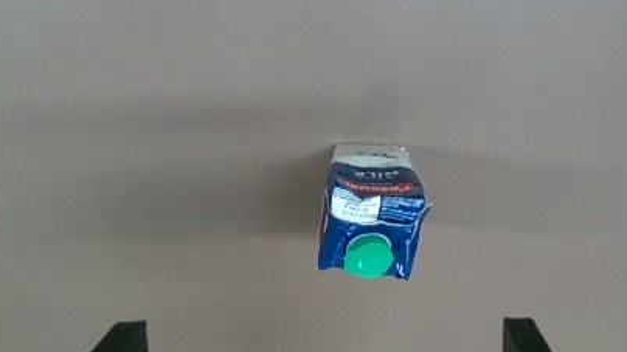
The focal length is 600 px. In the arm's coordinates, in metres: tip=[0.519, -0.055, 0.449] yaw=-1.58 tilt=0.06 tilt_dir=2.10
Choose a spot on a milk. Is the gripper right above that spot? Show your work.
Milk: pixel (370, 219)
Where the gripper would land: (372, 104)
Error right in the image ≈ 0.003 m
Error up in the image ≈ -0.054 m
Image right, in the arm's axes = (cos(yaw), sin(yaw)) = (cos(-1.58), sin(-1.58)) = (-0.009, -1.000)
Image up, in the arm's axes = (-sin(yaw), cos(yaw)) = (1.000, -0.009)
Move = error right * image right + error up * image up = 0.003 * (-0.009, -1.000) + (-0.054) * (1.000, -0.009) = (-0.054, -0.003) m
Goal = tip + move = (0.519, -0.055) + (-0.054, -0.003) = (0.465, -0.058) m
Length of the move = sqrt((-0.054)^2 + (-0.003)^2) = 0.054 m
Lined up (within 0.02 m)? 0.054 >= 0.02, so no
